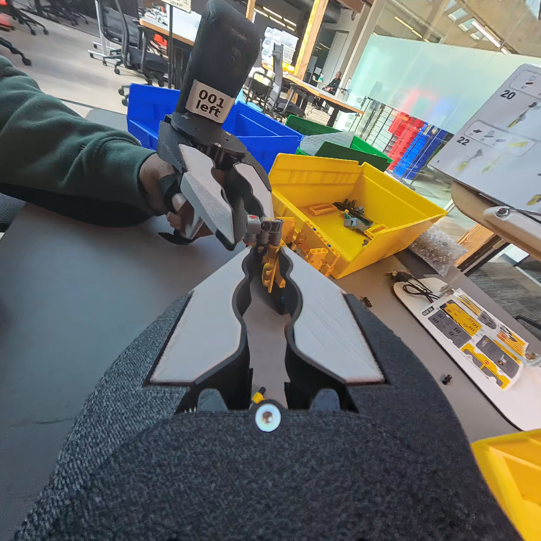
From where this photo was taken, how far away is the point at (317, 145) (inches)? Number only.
22.9
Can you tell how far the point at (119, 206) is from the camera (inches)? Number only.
11.7
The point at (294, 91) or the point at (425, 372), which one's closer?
point at (425, 372)
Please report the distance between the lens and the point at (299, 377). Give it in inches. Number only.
2.9
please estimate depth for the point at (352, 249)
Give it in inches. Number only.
16.8
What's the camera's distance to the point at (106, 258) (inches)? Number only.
9.8
